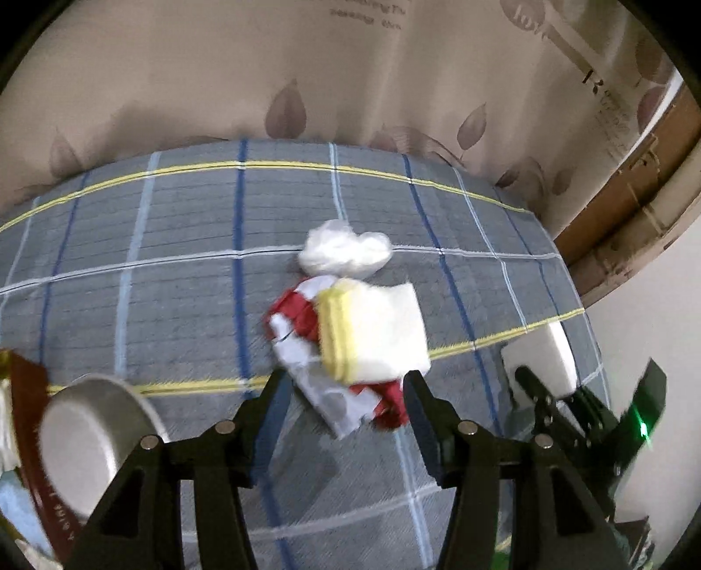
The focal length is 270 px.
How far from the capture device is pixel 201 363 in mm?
168

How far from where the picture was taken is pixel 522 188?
447 mm

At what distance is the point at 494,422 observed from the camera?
211mm

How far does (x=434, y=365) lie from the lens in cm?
21.9

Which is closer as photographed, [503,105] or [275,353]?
[275,353]

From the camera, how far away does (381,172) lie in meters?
0.304

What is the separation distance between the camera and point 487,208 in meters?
0.366

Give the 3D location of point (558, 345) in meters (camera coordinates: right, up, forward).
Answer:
(0.192, -0.039, 0.185)

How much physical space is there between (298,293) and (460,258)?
20.6 centimetres

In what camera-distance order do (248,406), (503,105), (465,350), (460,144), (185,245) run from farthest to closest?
1. (460,144)
2. (503,105)
3. (465,350)
4. (185,245)
5. (248,406)

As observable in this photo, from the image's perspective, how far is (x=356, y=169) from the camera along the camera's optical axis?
11.46 inches

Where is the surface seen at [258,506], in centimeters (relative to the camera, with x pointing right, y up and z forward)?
(-5.8, -13.6, 13.4)

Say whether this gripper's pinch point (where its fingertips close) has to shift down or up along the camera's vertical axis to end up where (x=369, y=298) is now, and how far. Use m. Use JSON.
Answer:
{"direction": "up", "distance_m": 0.037}

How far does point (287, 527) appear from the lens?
5.18 inches

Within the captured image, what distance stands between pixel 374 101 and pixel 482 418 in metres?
0.354

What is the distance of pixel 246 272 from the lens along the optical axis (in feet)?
0.682

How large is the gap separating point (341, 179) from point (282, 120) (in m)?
0.101

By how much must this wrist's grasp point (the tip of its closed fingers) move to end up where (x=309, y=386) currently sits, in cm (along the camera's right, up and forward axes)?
(-2.4, -2.1, 3.8)

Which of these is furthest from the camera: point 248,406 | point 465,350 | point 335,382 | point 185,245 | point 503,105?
point 503,105

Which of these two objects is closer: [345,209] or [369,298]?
[369,298]

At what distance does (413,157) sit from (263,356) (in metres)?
0.325

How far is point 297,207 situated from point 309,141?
10.2 centimetres

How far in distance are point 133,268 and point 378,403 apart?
225 mm

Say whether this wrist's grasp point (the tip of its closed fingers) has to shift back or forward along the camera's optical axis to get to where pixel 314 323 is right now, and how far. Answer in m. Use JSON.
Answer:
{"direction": "forward", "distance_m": 0.044}

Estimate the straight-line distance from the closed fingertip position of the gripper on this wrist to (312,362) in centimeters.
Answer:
4.9

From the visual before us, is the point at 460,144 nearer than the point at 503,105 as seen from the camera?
No

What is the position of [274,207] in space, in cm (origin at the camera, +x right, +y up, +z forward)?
(-6.9, 9.1, 24.3)
